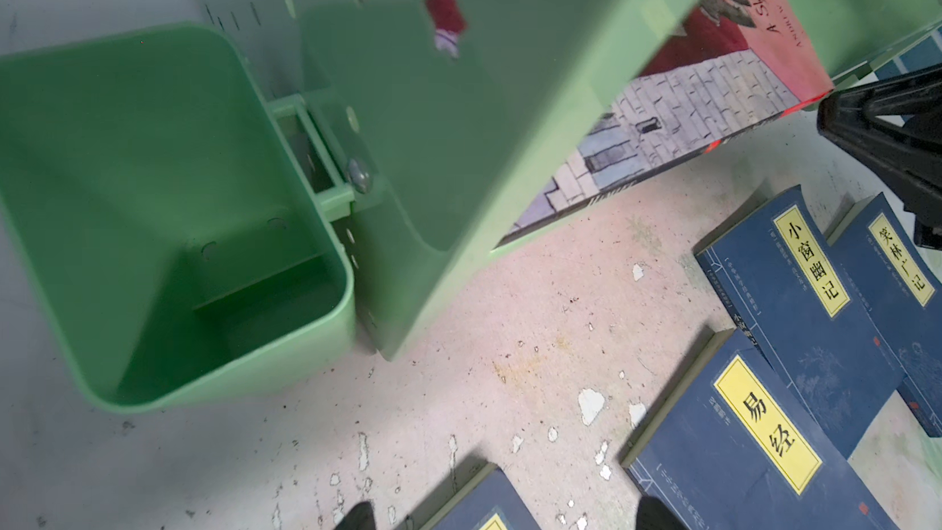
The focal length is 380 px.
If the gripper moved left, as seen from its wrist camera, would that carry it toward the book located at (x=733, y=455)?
no
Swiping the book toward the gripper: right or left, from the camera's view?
left
